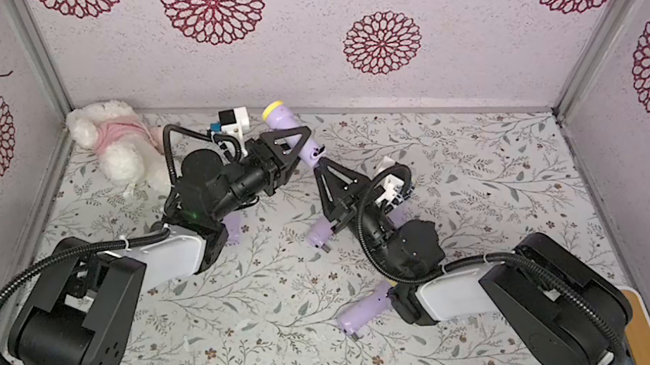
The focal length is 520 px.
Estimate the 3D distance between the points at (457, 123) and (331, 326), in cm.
58.5
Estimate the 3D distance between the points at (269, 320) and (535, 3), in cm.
82.0
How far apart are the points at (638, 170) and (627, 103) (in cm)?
13.8
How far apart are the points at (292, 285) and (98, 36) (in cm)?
65.9
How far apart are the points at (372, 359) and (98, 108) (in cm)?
73.5
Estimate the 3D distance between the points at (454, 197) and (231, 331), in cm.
52.4
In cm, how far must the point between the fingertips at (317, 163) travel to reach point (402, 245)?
19.8
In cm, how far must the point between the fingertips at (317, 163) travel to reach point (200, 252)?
23.9
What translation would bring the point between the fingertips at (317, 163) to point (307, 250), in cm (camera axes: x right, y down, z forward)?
-1.2, 16.8, 18.3
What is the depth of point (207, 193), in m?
0.70
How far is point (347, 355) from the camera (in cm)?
87.2
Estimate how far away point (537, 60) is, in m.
1.17
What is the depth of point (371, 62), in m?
1.19
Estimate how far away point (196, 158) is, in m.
0.71
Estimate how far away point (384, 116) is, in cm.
122.8
